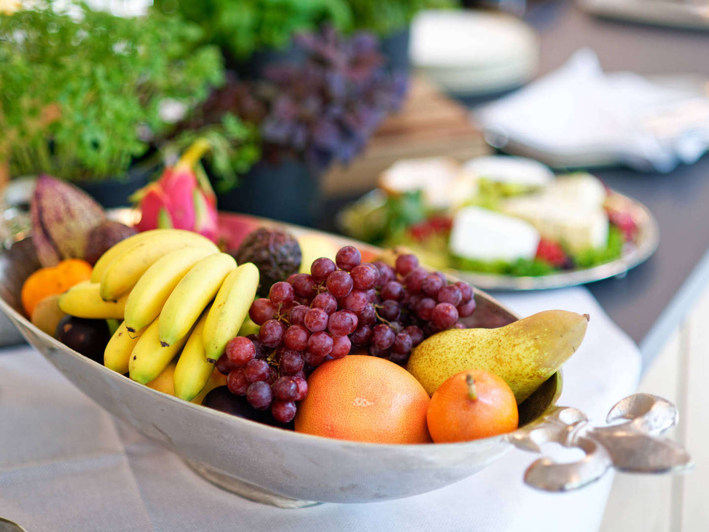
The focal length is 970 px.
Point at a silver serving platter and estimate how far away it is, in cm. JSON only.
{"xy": [571, 275], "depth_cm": 107.9}
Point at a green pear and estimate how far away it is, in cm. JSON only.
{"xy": [502, 351], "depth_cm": 68.9}
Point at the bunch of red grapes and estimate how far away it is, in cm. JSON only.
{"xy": [338, 324], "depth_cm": 66.9}
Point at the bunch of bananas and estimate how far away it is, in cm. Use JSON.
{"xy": [167, 304], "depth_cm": 67.0}
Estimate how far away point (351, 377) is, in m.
0.673
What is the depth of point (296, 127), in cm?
109.8
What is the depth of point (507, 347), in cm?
68.8
